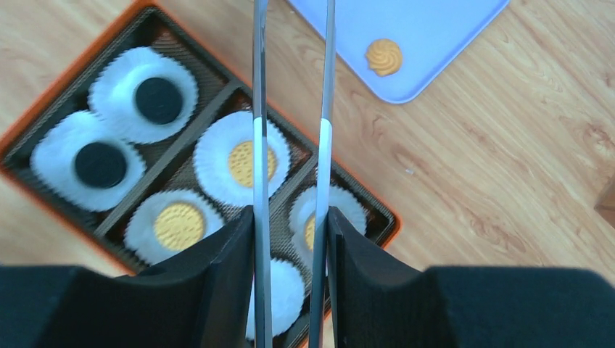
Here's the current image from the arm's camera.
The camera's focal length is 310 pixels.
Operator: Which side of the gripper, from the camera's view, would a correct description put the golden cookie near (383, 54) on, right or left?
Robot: right
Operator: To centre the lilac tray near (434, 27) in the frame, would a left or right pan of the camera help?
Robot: right
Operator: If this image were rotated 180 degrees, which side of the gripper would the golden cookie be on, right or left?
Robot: left
